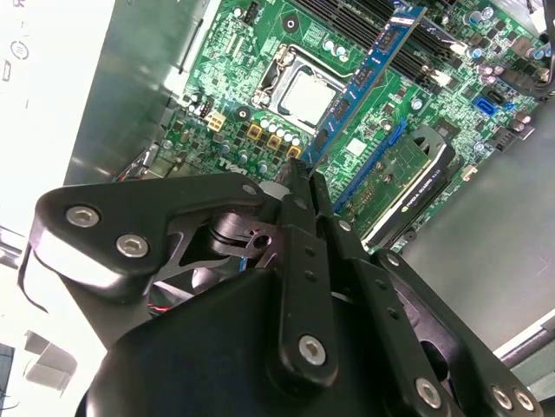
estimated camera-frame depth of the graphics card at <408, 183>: 0.22 m.
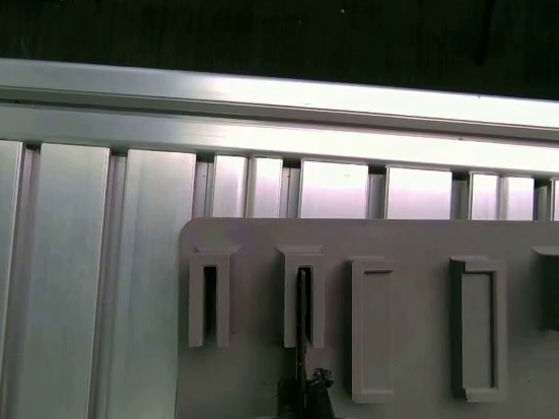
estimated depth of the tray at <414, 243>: 0.18 m.
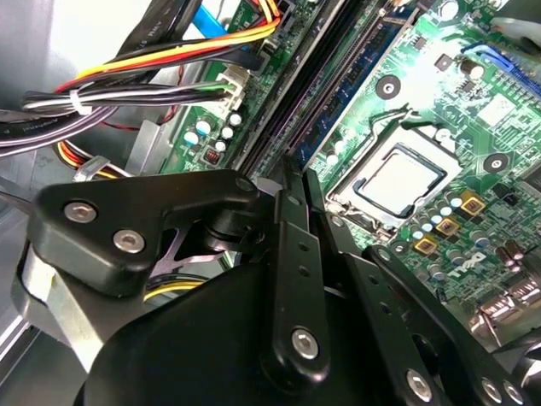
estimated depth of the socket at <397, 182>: 0.19 m.
